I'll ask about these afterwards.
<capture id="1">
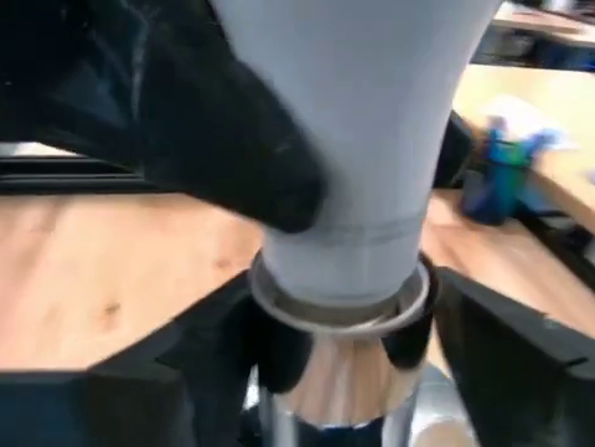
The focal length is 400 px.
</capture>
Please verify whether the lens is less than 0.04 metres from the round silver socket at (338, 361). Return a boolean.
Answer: false
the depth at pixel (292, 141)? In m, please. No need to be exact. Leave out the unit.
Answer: 0.06
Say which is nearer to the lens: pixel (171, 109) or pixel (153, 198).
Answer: pixel (171, 109)
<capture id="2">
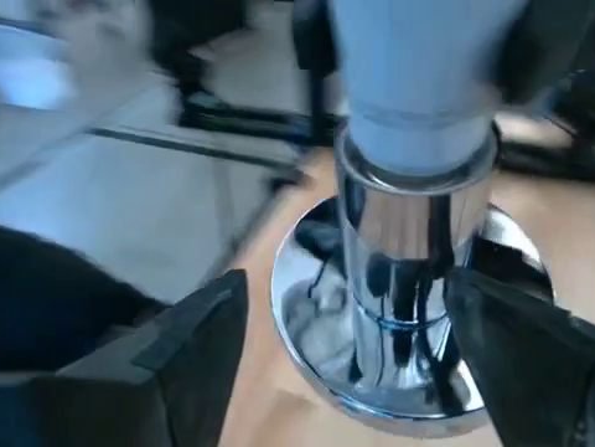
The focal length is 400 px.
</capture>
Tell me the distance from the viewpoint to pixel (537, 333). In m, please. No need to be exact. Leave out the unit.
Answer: 0.07
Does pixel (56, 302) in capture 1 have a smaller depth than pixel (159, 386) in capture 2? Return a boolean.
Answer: false
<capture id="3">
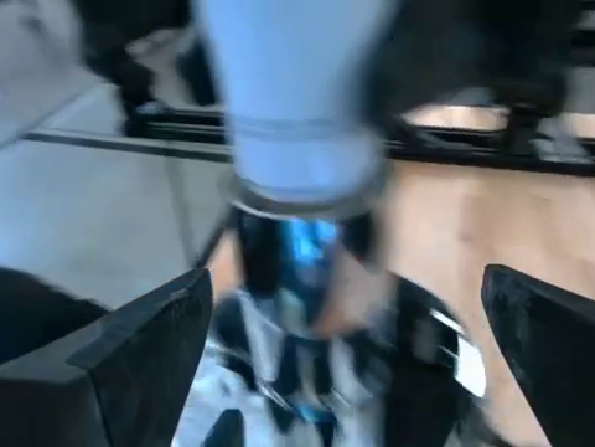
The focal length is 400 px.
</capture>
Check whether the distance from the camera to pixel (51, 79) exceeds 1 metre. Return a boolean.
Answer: true
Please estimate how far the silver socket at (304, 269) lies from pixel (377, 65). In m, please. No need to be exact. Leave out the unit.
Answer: 0.05
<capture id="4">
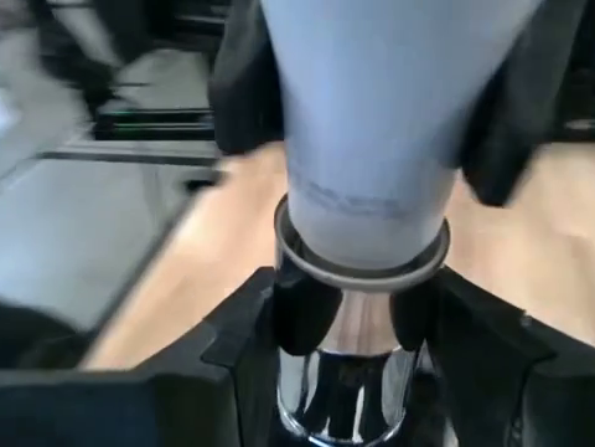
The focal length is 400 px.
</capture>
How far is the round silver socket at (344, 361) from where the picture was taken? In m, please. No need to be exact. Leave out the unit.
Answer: 0.09
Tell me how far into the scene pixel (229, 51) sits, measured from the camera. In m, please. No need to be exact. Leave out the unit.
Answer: 0.06
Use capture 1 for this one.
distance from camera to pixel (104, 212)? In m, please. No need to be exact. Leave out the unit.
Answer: 0.51
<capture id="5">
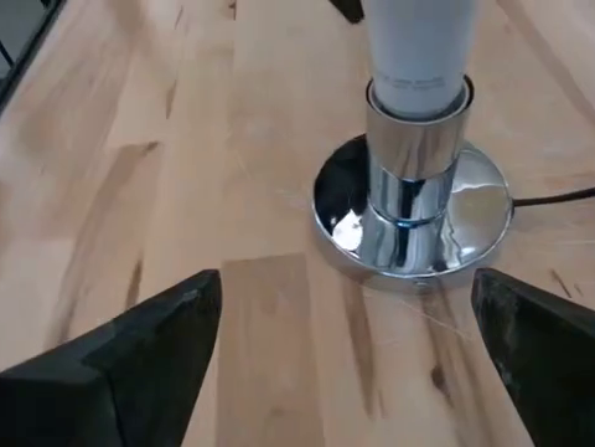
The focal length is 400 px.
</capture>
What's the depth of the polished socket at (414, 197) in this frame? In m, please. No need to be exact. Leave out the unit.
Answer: 0.18
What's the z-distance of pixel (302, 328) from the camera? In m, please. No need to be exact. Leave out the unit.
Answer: 0.18
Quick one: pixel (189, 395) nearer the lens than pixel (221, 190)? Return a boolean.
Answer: true
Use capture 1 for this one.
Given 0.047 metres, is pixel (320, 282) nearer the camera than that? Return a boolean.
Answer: false
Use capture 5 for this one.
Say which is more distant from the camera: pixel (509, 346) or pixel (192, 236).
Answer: pixel (192, 236)
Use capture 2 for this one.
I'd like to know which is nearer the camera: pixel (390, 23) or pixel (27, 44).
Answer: pixel (390, 23)
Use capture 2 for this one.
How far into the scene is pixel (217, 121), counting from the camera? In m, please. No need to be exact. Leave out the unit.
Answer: 0.69
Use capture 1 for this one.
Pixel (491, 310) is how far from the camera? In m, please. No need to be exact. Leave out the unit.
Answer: 0.08
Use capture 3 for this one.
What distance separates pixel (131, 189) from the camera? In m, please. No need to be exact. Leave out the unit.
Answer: 1.81
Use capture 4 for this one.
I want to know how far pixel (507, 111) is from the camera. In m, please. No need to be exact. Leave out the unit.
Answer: 0.05
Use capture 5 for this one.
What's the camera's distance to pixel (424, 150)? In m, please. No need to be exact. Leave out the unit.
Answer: 0.16
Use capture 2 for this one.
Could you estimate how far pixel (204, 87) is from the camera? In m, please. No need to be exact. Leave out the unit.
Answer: 0.69
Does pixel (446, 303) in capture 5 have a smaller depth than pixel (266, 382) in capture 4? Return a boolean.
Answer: false
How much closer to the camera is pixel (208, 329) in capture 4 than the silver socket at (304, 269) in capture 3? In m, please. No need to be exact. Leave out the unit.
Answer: 0.02
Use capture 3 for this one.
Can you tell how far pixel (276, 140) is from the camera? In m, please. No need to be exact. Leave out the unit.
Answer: 0.08
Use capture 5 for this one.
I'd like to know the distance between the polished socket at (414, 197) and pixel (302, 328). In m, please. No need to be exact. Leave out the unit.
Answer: 0.08
